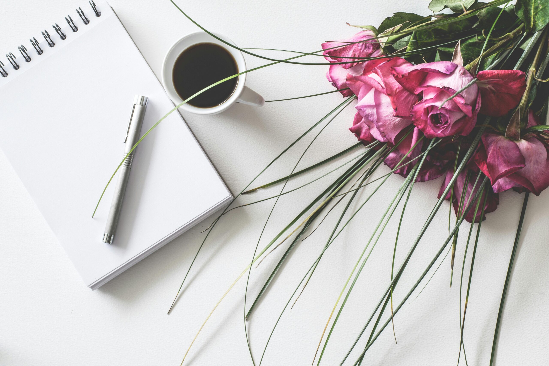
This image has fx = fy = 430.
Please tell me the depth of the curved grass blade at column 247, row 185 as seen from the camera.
The curved grass blade at column 247, row 185 sits about 16 inches away.
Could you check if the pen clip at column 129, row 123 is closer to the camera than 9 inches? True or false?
false
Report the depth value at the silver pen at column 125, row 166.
I'd say 16 inches.
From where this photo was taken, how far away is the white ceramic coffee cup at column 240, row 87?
Estimated at 14 inches.
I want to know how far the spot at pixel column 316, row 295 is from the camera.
It's roughly 17 inches from the lens.
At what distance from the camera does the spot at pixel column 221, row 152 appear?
It's 17 inches away.
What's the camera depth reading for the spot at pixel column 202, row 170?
Estimated at 16 inches.
